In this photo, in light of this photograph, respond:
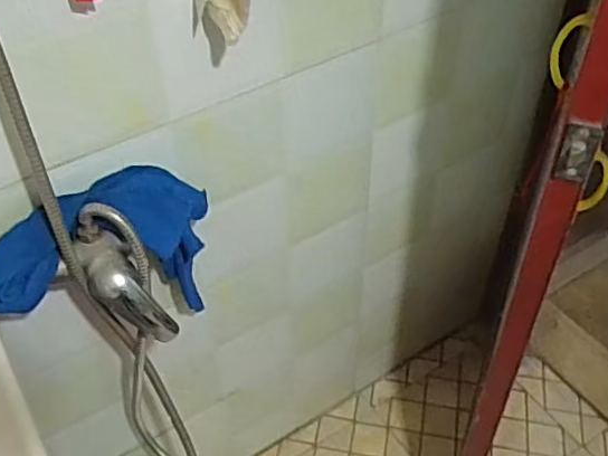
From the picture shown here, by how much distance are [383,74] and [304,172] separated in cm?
17.1

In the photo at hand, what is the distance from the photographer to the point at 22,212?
714 mm

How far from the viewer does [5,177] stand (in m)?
0.687

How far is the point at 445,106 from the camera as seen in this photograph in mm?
1045

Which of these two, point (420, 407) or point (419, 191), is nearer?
point (419, 191)

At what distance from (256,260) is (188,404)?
30.2 centimetres

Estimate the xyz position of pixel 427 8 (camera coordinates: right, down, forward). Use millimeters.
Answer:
(159, -283, 883)

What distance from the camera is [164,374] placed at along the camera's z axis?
1.037 m

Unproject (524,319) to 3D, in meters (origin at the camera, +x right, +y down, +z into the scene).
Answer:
(0.232, 0.096, 0.727)

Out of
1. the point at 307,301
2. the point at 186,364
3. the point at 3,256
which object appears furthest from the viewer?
the point at 307,301

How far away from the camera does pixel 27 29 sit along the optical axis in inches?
23.00

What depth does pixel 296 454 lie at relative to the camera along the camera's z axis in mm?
1368

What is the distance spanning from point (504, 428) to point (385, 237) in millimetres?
515

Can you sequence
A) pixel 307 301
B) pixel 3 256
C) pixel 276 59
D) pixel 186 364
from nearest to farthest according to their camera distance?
pixel 3 256
pixel 276 59
pixel 186 364
pixel 307 301

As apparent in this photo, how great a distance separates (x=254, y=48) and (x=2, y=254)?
0.357 metres

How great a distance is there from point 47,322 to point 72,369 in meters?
0.096

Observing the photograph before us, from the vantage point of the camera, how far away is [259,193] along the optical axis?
0.921m

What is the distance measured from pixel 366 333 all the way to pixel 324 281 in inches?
8.65

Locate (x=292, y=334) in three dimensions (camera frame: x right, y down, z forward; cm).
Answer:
(-2.1, 19.3, 122.3)

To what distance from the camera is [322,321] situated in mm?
1251

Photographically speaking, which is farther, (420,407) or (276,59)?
(420,407)

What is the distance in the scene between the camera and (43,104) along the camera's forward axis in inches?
24.97

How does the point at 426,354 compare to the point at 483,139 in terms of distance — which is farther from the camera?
the point at 426,354
